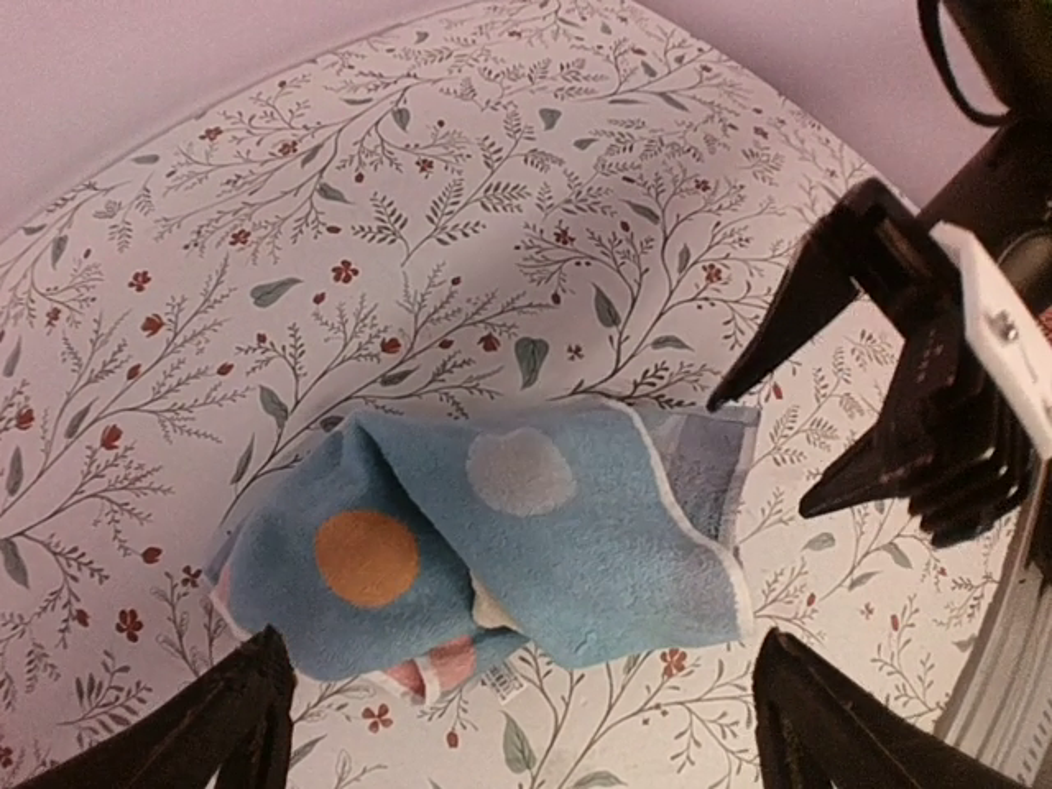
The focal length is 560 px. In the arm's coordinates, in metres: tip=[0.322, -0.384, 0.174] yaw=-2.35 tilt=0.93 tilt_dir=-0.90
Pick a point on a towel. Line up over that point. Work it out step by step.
Towel: at (424, 543)
Going straight down, the gripper lands at: (469, 659)
Error right in the image ≈ -0.020 m
Error up in the image ≈ 0.049 m
Image right, in the arm's axes = (cos(yaw), sin(yaw)) = (cos(-2.35), sin(-2.35)) = (-0.703, -0.711)
Image up, in the arm's axes = (-sin(yaw), cos(yaw)) = (0.711, -0.703)
Move = error right · image right + error up · image up = -0.020 · (-0.703, -0.711) + 0.049 · (0.711, -0.703) = (0.049, -0.020) m
Goal = tip + move = (0.322, -0.384) + (0.049, -0.020) = (0.371, -0.404) m
Distance to move = √(0.049² + (-0.020)²) = 0.053 m
Lined up before the move (within 0.02 m)? 0.053 ≥ 0.02, so no
